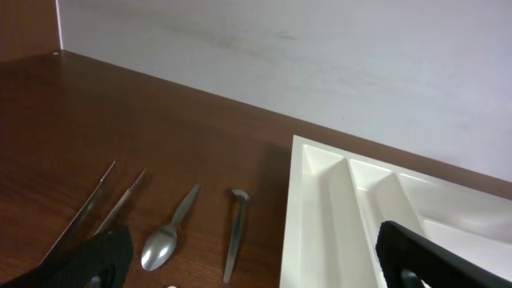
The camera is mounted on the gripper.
**How far are you from the short metal utensil at 242,197? Measure from the fingertips. Give it in millimetres.**
260

**Is the spoon at 161,242 to the gripper's left or to its right?**
left

**How much farther forward along the tool axis is the spoon at 161,242 than the fingertips? Give it in millimetres.**
116

**In the eye-in-hand camera, how far vertically is the spoon at 161,242 from the gripper's approach line? Give it in millimetres. Positive means up.**
-127

